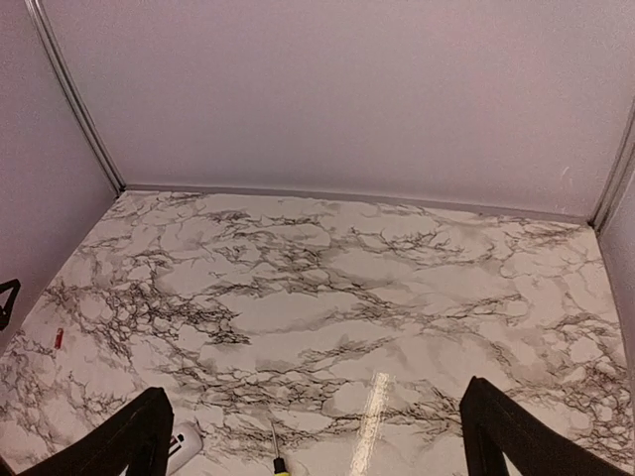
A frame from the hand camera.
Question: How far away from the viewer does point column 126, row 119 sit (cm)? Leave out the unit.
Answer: 71.8

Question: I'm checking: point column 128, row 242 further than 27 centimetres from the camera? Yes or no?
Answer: Yes.

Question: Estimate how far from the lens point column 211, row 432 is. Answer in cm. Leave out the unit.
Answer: 37.7

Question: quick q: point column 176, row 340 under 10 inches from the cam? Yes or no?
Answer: No.

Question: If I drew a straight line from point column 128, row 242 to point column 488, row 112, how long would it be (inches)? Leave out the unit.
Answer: 29.3

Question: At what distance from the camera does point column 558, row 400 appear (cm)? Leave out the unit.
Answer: 31.9

